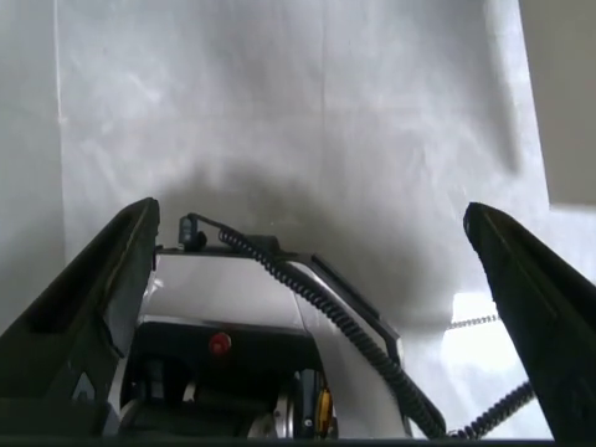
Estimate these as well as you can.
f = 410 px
Prompt: How much distance separates the camera from the spot at pixel column 287, row 347? Use a full sentence.
Response: The distance between the lens and the spot at pixel column 287, row 347 is 52.0cm.

Prompt: How much distance separates the camera from the spot at pixel column 345, row 94? Use a full sentence.
Response: The distance between the lens and the spot at pixel column 345, row 94 is 72.6cm.

Prompt: How much distance separates the camera from the spot at pixel column 494, row 353? Use a full sentence.
Response: The distance between the lens and the spot at pixel column 494, row 353 is 72.5cm.

Prompt: How much distance separates the camera from the spot at pixel column 499, row 354? Use a full sentence.
Response: The distance between the lens and the spot at pixel column 499, row 354 is 72.4cm.

Prompt: How much distance separates the camera from the spot at pixel column 402, row 118? Use a full sentence.
Response: The distance between the lens and the spot at pixel column 402, row 118 is 70.9cm.

Prompt: How much distance separates the camera from the spot at pixel column 543, row 143? Use a full sentence.
Response: The distance between the lens and the spot at pixel column 543, row 143 is 52.6cm.

Prompt: How far from the camera would you say the spot at pixel column 19, row 235 is? Use a full sentence.
Response: The spot at pixel column 19, row 235 is at a depth of 77.2cm.

Prompt: Please give distance of the spot at pixel column 402, row 118 from the spot at pixel column 345, row 94. Use a full sentence.
Response: Measured in 3D, the distance from the spot at pixel column 402, row 118 to the spot at pixel column 345, row 94 is 10.9cm.

